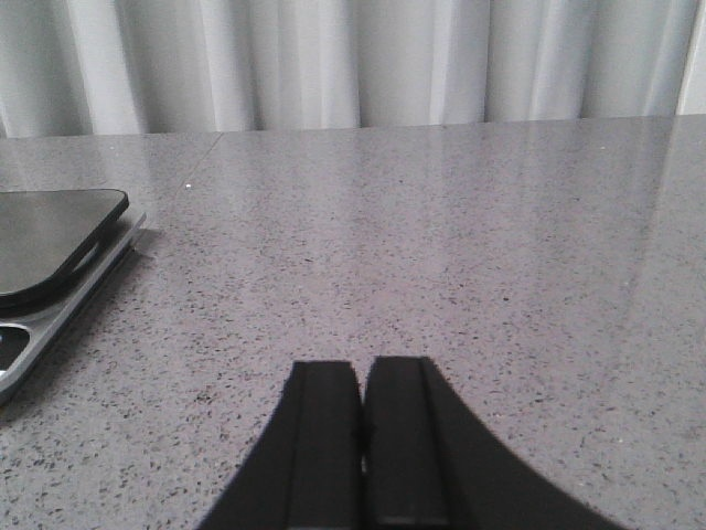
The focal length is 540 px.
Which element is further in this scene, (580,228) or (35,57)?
(35,57)

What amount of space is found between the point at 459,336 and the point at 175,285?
0.568 feet

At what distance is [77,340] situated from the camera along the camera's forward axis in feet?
0.932

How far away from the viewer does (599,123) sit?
26.02 inches

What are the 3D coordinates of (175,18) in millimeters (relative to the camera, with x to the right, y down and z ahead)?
(-207, -278, 652)

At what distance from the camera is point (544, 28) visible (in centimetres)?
64.3

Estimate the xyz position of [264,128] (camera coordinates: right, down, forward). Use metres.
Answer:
(-0.110, -0.159, 0.701)

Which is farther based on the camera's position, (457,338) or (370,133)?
(370,133)

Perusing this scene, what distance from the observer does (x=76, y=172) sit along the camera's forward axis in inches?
21.43

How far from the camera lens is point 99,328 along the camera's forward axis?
29.3 centimetres

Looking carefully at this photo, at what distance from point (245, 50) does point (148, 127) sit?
0.157 metres

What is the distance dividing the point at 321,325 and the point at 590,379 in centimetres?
13.3

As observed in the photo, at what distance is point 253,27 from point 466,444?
0.670 metres

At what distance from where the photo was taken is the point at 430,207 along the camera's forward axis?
0.437 meters

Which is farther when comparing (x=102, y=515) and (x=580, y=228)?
(x=580, y=228)

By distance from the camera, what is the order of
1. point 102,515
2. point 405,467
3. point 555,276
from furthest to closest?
point 555,276, point 102,515, point 405,467

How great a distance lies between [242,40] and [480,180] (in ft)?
1.160

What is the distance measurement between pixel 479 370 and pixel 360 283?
0.100m

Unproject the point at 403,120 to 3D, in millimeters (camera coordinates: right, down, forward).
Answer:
(70, -171, 708)

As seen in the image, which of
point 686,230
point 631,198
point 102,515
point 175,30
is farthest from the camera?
point 175,30

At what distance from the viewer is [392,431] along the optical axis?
0.085 meters

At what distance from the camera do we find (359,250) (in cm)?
37.1

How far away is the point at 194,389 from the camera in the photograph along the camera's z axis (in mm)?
247
